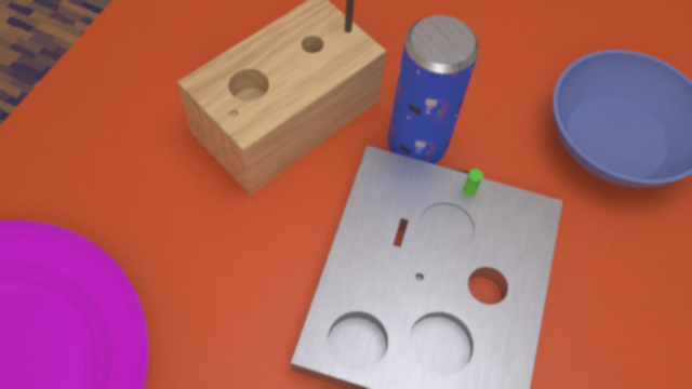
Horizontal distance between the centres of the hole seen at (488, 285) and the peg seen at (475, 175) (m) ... 0.081
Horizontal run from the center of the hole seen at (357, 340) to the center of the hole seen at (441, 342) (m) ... 0.060
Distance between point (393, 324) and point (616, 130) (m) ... 0.277
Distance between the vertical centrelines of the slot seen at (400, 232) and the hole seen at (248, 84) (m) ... 0.158
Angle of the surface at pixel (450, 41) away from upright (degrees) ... 90
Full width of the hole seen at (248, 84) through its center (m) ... 0.032
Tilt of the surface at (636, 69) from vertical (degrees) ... 25
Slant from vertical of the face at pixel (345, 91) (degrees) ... 0
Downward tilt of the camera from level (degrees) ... 61
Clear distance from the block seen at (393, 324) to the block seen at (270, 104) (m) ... 0.036
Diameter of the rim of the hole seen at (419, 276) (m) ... 0.007
